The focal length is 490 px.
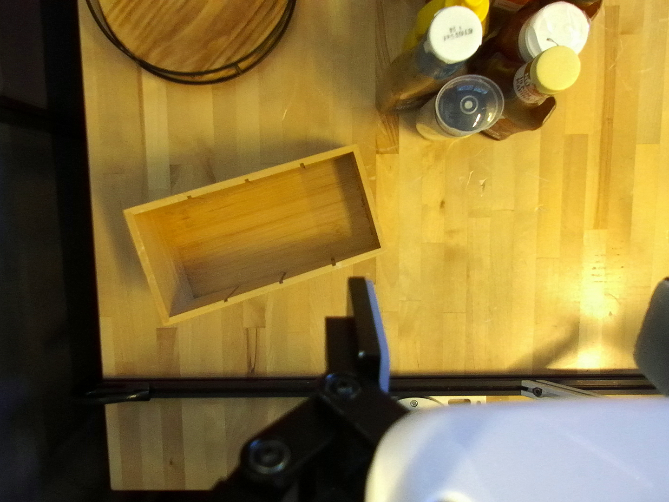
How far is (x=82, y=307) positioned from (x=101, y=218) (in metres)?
0.30

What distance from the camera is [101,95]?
58.3 cm

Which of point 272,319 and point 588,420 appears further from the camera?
point 272,319

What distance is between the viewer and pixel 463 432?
76 mm

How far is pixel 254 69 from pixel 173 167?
0.15 m

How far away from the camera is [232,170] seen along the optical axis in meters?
0.60

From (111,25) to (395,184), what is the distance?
1.243ft

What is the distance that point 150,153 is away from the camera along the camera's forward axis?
592 millimetres

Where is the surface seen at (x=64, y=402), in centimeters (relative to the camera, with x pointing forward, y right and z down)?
(75.7, -43.5, 24.4)

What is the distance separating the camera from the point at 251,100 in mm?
590

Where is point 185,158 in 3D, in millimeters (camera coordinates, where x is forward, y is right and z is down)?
(594, -184, -114)

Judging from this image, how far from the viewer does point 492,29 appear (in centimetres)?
51.4

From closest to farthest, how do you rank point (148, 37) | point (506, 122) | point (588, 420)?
point (588, 420)
point (506, 122)
point (148, 37)

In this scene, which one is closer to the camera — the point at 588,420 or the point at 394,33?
the point at 588,420

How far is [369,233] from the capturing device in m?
0.59

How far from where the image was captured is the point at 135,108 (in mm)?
586

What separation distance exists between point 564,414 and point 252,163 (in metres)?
0.55

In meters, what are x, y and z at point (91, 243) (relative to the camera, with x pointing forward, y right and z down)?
(0.820, -0.420, -0.013)

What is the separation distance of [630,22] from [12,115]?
0.81m

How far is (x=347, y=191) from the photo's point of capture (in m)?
0.59

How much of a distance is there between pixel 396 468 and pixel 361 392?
0.03 meters

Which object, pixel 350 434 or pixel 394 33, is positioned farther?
pixel 394 33

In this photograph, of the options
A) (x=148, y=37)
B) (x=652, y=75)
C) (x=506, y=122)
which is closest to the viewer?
(x=506, y=122)
